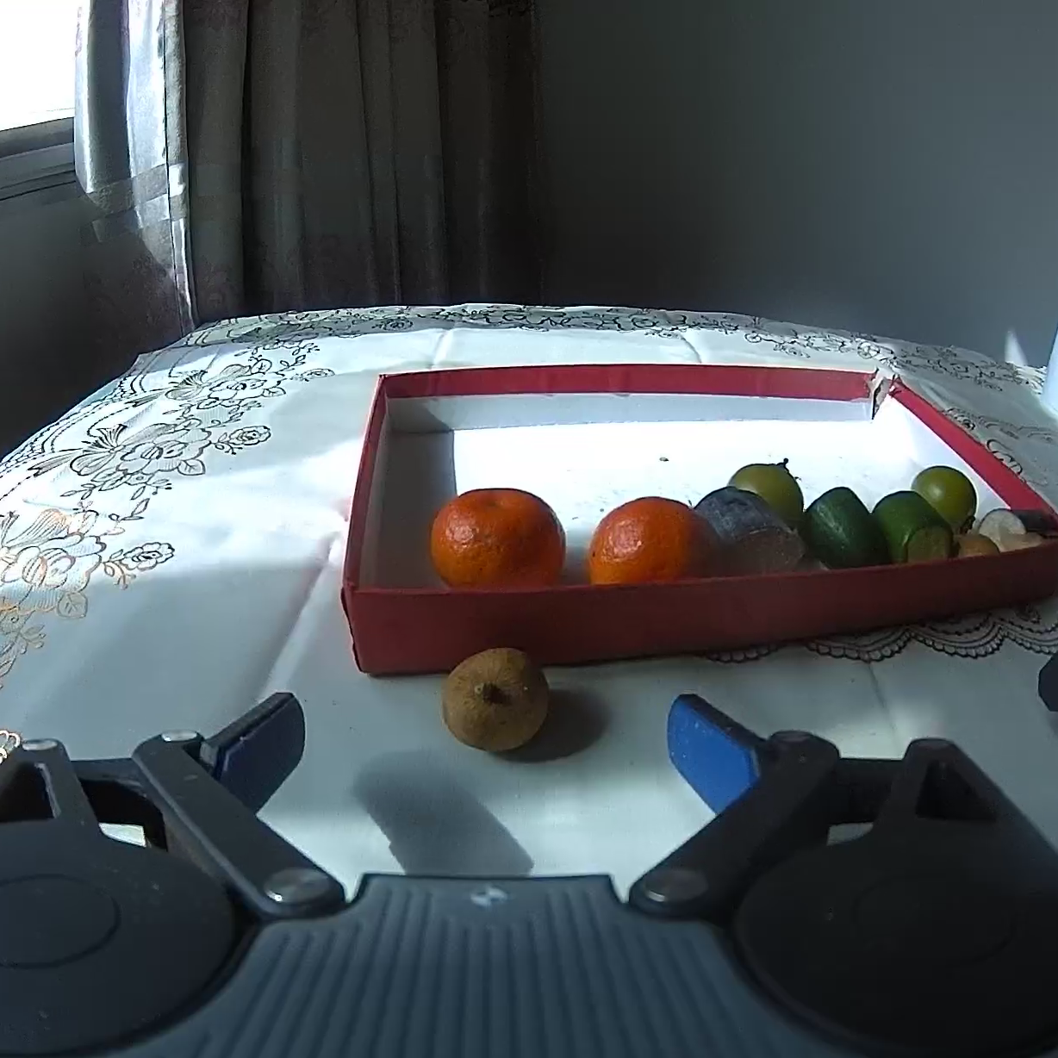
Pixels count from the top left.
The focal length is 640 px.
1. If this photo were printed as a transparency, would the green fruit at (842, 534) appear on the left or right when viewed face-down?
left
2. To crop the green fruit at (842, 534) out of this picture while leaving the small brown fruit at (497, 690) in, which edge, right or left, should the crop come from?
right
